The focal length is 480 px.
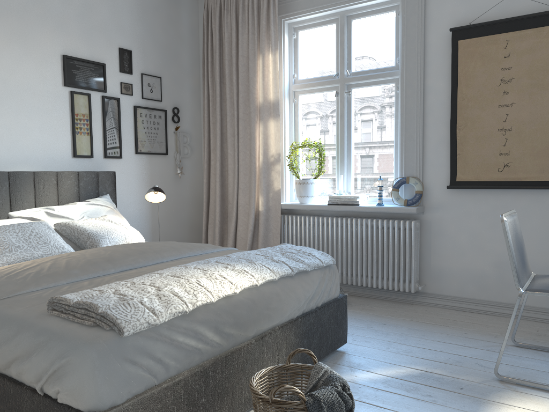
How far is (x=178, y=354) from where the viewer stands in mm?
1604

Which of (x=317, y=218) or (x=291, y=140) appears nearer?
(x=317, y=218)

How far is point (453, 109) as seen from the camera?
340cm

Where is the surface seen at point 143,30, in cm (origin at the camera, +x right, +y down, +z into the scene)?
(-115, -162, 417)

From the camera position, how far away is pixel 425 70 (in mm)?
3525

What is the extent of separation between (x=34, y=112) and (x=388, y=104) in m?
2.67

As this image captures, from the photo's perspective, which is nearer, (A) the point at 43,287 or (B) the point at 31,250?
(A) the point at 43,287

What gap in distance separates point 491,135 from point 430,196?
1.98 feet

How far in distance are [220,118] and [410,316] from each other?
93.1 inches

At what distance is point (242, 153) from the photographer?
4.22 metres

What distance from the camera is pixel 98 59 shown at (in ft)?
12.5

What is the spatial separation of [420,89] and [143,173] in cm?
242

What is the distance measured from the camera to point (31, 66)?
337 centimetres

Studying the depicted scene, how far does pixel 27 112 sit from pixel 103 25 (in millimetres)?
1008

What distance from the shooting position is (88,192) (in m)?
3.60

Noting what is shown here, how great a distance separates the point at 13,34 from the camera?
10.7ft

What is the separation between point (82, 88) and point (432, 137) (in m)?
2.70

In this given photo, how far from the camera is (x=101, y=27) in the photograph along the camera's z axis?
3824mm

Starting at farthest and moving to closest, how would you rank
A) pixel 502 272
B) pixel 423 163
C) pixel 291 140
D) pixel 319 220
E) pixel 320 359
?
pixel 291 140, pixel 319 220, pixel 423 163, pixel 502 272, pixel 320 359

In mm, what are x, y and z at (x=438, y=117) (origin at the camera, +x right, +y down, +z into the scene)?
(1206, -714, 3501)

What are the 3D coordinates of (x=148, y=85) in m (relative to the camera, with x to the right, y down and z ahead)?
(-1.12, -1.15, 4.24)

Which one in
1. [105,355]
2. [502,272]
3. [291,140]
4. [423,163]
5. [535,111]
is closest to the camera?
[105,355]

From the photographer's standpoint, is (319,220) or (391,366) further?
(319,220)
